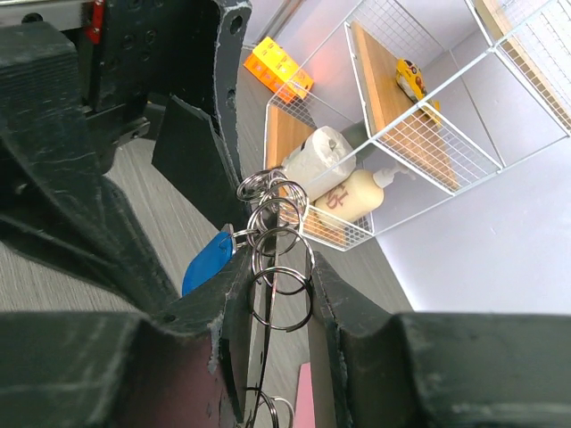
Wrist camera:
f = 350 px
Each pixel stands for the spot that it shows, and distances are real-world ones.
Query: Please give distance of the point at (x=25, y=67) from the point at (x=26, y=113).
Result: 1.3 cm
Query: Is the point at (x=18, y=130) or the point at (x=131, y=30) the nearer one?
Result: the point at (x=18, y=130)
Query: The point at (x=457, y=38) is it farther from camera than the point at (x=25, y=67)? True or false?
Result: true
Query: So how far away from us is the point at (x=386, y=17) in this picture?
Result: 69.8 cm
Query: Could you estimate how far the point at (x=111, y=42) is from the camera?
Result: 11.6 cm
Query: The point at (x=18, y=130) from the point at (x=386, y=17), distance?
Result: 76.5 cm
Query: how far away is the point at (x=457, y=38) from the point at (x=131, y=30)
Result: 68.4 cm
